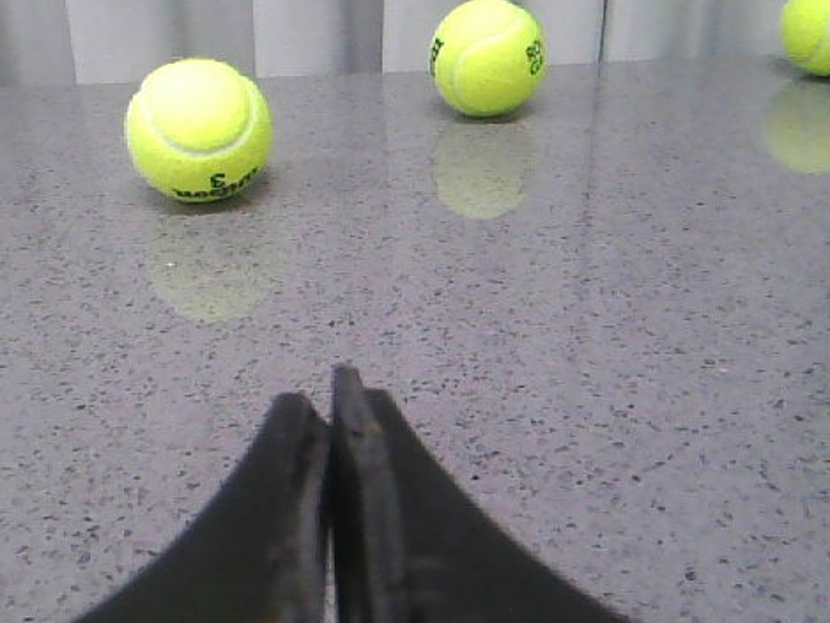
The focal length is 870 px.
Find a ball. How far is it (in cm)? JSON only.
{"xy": [197, 117], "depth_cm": 40.4}
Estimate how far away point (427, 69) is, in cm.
66.4
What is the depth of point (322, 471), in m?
0.10
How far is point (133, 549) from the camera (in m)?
0.22
